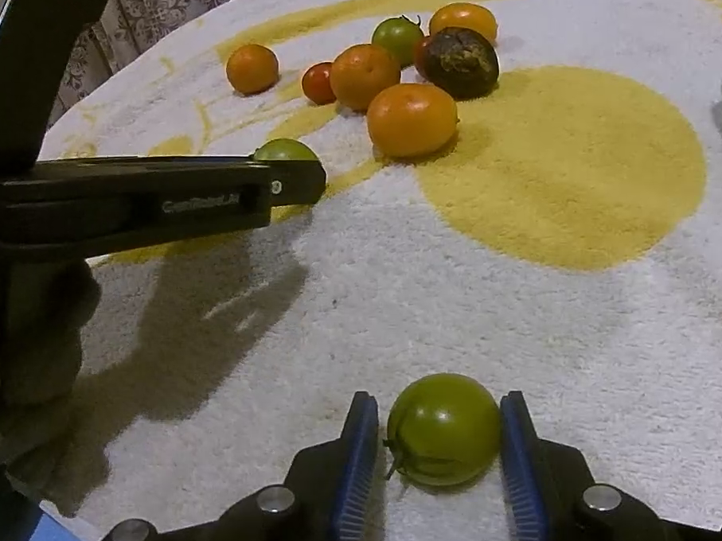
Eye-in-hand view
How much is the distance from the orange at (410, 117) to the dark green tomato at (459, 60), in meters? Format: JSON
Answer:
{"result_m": 0.058}
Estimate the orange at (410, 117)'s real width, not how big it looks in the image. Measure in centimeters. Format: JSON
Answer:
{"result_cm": 4.1}
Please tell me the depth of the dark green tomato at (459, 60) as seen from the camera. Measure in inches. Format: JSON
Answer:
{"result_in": 9.3}
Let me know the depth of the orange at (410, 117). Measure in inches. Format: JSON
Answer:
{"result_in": 8.2}
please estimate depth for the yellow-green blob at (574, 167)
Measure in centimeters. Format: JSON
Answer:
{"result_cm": 19.6}
